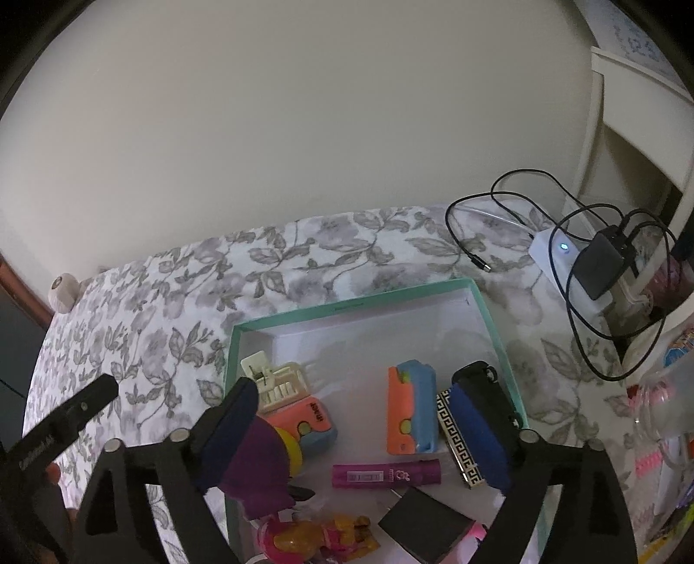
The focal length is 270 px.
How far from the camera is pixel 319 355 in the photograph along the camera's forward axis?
0.786 ft

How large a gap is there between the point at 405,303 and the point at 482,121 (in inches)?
10.82

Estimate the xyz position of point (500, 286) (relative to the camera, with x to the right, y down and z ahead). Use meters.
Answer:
(0.156, -0.020, 0.248)

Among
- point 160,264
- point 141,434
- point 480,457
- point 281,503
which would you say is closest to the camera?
point 480,457

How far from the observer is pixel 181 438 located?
0.07m

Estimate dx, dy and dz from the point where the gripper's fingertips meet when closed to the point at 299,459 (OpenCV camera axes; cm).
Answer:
(-3.8, 7.2, 3.4)

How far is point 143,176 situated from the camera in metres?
0.32

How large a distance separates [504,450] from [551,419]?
0.17 metres

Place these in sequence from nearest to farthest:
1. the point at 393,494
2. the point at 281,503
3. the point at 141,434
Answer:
1. the point at 281,503
2. the point at 393,494
3. the point at 141,434

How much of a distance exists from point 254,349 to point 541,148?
1.545 feet

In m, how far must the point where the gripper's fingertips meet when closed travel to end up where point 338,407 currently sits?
0.09

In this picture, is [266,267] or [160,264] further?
[160,264]

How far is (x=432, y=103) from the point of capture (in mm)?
253

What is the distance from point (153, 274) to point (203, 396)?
0.29 m

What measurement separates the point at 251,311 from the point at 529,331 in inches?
11.51

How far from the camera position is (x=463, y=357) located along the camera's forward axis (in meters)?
0.21

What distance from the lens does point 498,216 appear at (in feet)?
0.99

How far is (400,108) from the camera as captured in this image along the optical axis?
0.867 ft

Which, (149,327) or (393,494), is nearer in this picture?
(393,494)

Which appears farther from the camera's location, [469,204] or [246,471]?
[469,204]

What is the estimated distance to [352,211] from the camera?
35.7 cm

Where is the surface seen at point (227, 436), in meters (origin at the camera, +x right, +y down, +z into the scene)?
(-0.043, 0.045, 0.077)

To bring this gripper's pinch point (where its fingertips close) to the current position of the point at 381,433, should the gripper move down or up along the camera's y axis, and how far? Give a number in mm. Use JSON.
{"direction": "down", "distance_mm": 64}

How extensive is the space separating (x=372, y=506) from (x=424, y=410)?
0.09 meters

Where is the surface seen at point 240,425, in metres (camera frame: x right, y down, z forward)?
(-0.041, 0.045, 0.086)

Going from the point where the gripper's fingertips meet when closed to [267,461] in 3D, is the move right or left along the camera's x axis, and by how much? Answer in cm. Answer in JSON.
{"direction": "left", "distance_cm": 4.7}

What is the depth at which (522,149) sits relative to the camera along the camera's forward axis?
0.28 m
